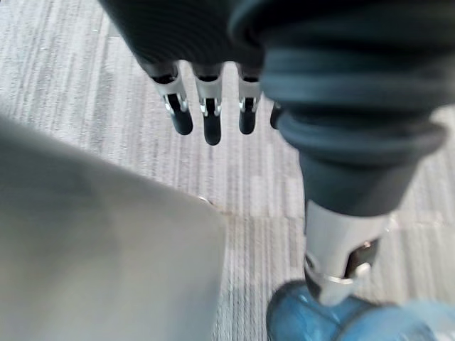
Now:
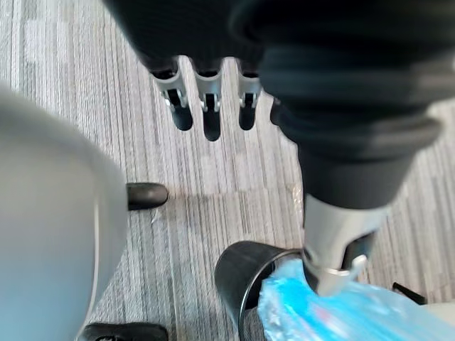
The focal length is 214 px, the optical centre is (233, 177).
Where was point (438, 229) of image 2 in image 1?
out of view
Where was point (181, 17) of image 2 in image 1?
on the gripper
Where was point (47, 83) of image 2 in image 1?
[120, 92]
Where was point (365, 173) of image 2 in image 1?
on the gripper
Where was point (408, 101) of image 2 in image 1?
on the gripper
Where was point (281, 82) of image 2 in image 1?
on the gripper
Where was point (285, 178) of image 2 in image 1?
hidden
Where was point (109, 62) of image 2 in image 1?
hidden
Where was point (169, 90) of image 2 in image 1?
on the gripper
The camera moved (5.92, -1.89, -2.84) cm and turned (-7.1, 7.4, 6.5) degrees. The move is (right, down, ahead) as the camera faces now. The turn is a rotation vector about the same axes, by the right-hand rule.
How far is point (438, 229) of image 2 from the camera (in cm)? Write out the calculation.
Same point in image 1: out of view, so can't triangulate
Depth ≈ 86.8 cm
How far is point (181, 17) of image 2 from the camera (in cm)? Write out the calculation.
Same point in image 1: it moves with the camera, so can't triangulate
Depth ≈ 5.0 cm
